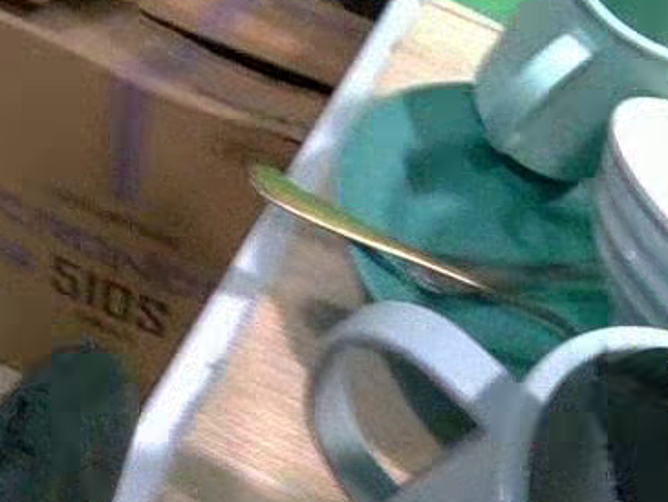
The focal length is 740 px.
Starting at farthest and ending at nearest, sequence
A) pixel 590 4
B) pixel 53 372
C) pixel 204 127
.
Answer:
pixel 204 127 → pixel 590 4 → pixel 53 372

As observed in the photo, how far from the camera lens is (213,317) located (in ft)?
0.806

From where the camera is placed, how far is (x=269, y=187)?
0.259m

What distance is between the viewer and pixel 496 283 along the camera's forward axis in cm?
27.0

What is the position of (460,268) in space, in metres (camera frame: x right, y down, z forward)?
(0.045, 0.007, 0.268)

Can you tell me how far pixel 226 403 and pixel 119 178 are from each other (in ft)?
1.735

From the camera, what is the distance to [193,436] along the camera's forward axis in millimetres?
212

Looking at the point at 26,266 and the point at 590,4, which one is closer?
the point at 590,4

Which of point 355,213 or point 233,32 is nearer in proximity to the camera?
point 355,213

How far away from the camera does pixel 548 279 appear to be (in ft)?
0.919

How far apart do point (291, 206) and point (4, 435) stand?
0.186 meters

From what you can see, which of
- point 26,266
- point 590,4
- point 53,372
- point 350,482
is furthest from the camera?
point 26,266

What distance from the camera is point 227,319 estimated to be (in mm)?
247

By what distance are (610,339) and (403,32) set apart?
13.62 inches

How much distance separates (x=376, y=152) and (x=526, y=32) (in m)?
0.071

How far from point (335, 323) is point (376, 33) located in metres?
0.217

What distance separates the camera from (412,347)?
13.4 cm

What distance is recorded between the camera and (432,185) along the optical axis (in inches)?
11.82

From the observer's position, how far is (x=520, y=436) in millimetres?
109

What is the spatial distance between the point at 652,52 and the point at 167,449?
0.661ft

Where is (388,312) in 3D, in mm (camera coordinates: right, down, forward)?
(11, 12, 146)

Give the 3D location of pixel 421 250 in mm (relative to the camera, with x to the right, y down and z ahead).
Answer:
(32, 0, 277)

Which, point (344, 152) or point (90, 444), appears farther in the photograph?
point (344, 152)
